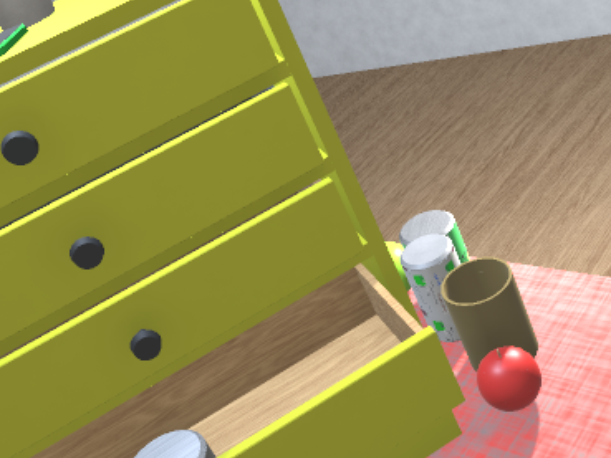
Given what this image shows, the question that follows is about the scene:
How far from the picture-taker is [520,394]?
86.2cm

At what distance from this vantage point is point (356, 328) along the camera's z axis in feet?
3.013

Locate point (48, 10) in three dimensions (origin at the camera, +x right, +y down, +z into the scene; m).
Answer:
(-0.234, -0.201, 0.780)

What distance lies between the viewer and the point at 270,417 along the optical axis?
0.858 metres

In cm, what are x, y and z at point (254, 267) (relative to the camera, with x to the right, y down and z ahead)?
(-4.7, 3.5, 80.7)

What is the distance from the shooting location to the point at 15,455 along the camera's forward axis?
2.667 ft

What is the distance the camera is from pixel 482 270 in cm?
96.4

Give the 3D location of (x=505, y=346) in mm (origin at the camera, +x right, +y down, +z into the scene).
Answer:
(221, 129, 922)

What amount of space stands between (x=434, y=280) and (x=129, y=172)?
399 mm

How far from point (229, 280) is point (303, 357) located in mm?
158

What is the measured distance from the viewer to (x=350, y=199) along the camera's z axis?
32.53 inches

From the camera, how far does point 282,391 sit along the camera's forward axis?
2.901ft

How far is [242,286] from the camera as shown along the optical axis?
0.810 metres

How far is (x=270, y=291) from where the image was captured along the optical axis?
822mm
